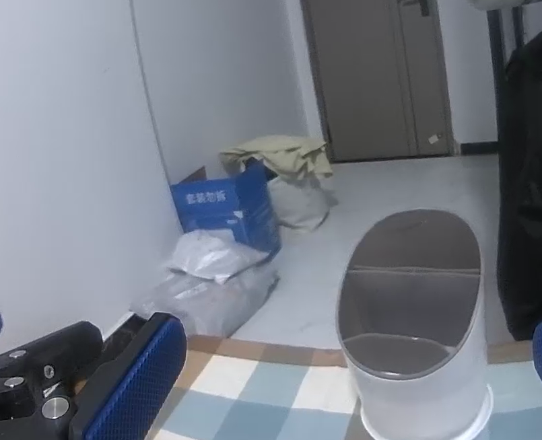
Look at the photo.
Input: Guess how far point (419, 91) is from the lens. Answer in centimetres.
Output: 225.0 cm
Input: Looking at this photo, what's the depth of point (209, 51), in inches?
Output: 65.7 in
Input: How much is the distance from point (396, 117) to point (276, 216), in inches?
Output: 45.6 in
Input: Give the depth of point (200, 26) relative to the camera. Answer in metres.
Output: 1.603 m
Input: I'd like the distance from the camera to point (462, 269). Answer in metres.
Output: 0.268 m
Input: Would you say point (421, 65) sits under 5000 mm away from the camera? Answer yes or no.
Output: yes
